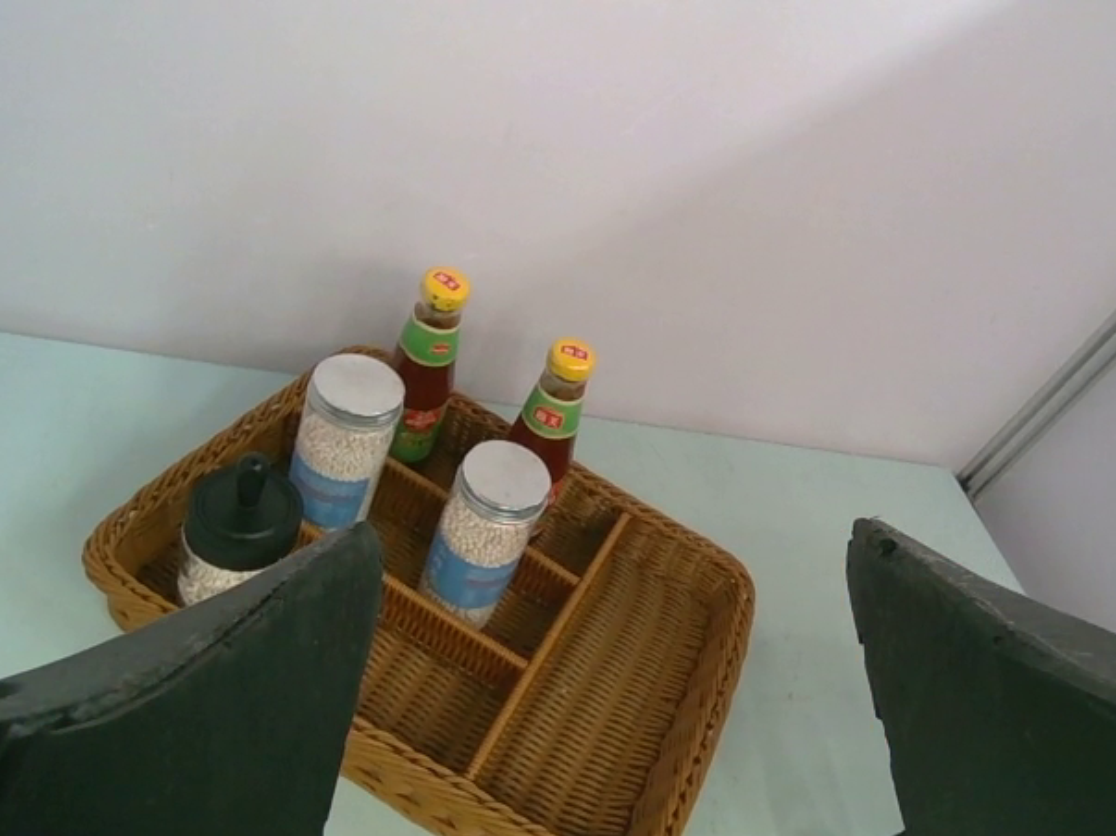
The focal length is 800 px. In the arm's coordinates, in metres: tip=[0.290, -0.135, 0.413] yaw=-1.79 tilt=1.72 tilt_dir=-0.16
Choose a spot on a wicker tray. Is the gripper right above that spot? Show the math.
Wicker tray: pixel (539, 722)
Going straight down, the gripper lands: below the picture
Error right in the picture ≈ 0.096 m
Error up in the picture ≈ 0.187 m
Picture right, in the arm's axes = (cos(yaw), sin(yaw)) = (cos(-1.79), sin(-1.79)) = (-0.217, -0.976)
Picture up, in the arm's axes = (-sin(yaw), cos(yaw)) = (0.976, -0.217)
Move = error right * picture right + error up * picture up = 0.096 * (-0.217, -0.976) + 0.187 * (0.976, -0.217) = (0.162, -0.134) m
Goal = tip + move = (0.290, -0.135) + (0.162, -0.134) = (0.452, -0.269) m
Length of the move = sqrt(0.162^2 + (-0.134)^2) = 0.210 m
Lined up (within 0.02 m)? 0.210 >= 0.02, so no
